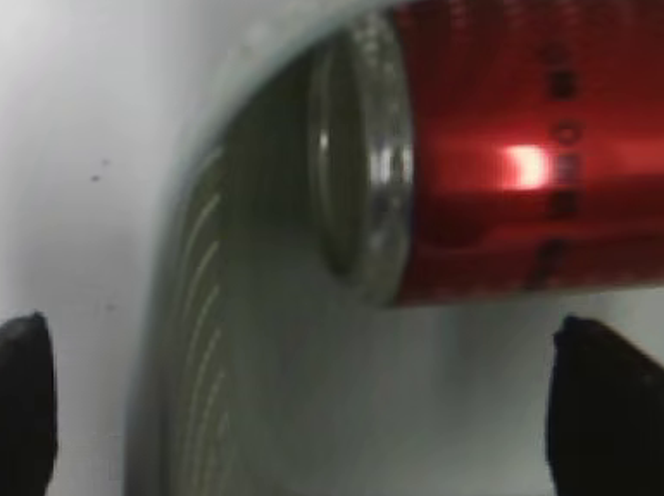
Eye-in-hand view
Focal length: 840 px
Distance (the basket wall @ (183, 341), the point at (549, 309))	9 cm.
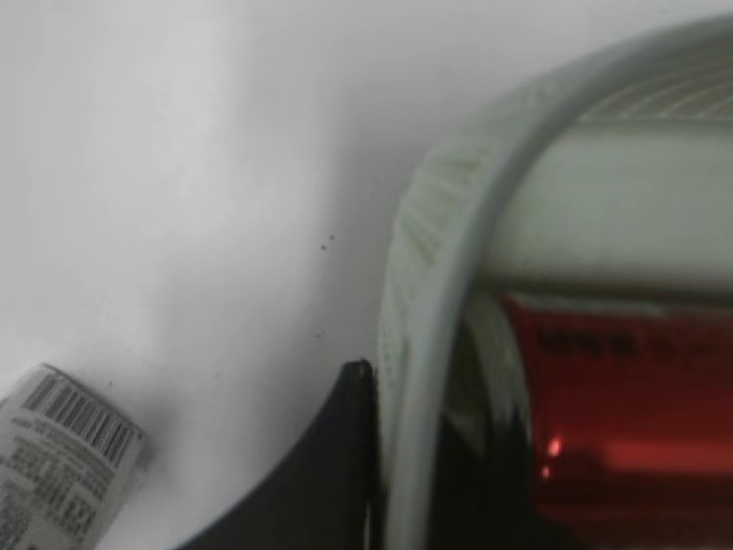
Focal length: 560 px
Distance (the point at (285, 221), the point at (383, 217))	3 cm.
